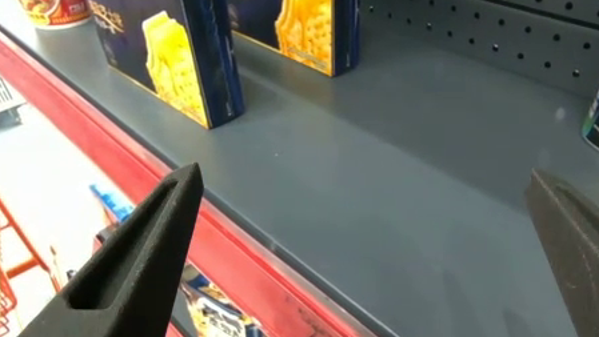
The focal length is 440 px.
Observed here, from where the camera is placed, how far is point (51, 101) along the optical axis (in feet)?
1.490

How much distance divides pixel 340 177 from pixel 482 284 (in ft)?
0.387

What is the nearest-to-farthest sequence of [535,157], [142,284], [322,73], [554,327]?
[142,284] < [554,327] < [535,157] < [322,73]

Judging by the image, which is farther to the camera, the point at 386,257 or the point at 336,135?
the point at 336,135

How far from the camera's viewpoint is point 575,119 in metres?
0.339

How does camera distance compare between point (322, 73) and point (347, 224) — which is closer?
point (347, 224)

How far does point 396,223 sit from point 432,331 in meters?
0.075

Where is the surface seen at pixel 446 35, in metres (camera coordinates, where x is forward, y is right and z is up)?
(0.481, 0.162, 0.148)

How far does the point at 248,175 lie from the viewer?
31.3 cm

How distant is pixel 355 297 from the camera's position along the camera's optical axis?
23.0 centimetres

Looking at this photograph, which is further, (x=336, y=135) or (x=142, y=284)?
(x=336, y=135)

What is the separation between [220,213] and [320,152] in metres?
0.087

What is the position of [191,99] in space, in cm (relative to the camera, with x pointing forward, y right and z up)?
(35.5, -8.4, 5.4)

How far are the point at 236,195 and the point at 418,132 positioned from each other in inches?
5.81

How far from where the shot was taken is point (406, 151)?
32.2 centimetres

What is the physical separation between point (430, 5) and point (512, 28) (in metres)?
0.096

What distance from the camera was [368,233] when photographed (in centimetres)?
26.5

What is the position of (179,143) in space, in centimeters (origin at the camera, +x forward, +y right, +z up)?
(34.7, -9.2, 1.9)

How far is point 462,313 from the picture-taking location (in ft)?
0.717

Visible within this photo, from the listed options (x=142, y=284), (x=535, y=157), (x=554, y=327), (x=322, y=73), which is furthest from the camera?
(x=322, y=73)

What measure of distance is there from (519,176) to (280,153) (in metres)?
0.171

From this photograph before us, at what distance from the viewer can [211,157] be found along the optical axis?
332mm

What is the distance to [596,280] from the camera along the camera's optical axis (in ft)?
0.282
